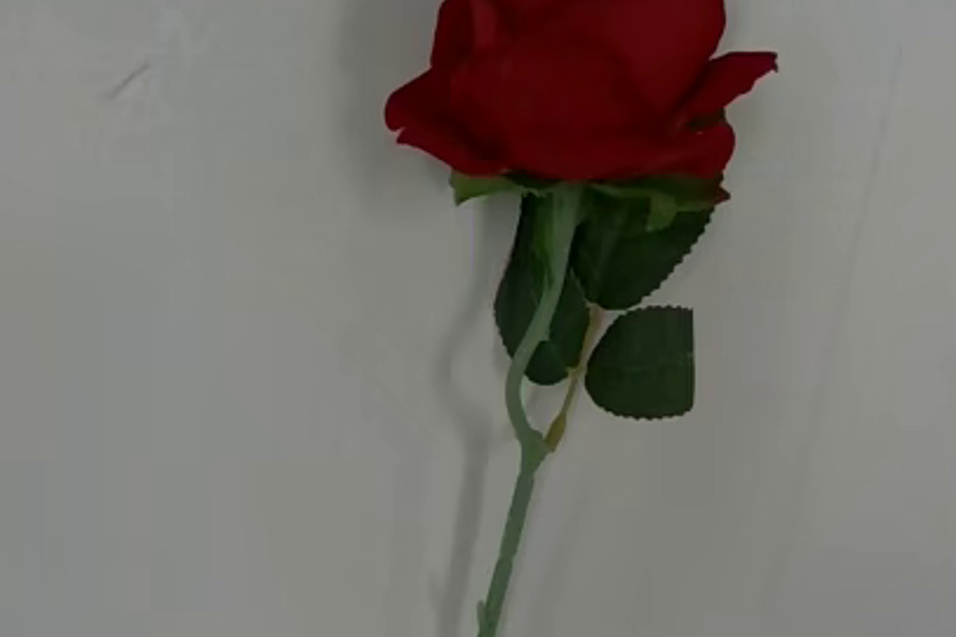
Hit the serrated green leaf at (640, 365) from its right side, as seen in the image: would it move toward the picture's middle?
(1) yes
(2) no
1
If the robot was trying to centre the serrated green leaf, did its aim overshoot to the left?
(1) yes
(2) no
1
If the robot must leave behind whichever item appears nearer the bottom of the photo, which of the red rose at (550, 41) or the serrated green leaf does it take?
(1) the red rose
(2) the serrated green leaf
1
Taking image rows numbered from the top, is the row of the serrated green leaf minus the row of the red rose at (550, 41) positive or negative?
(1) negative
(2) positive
2
